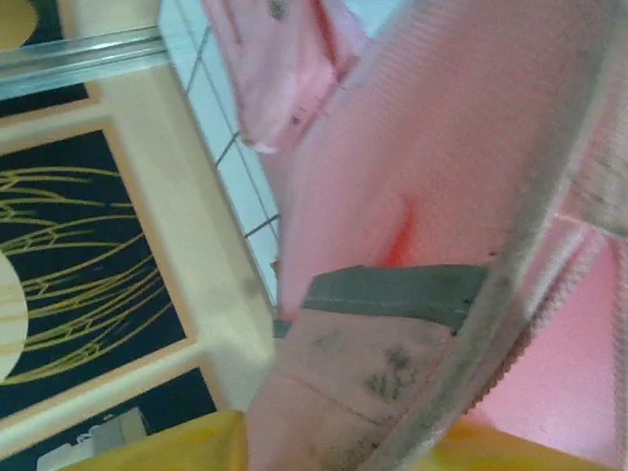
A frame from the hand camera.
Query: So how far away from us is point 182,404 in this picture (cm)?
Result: About 65.4 cm.
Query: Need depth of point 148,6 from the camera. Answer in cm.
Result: About 61.7 cm.
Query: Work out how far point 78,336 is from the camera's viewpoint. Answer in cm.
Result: About 61.8 cm.
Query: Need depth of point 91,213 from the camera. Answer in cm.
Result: About 64.5 cm.
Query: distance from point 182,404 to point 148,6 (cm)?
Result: About 51.8 cm.
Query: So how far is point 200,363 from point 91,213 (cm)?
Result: About 24.9 cm.
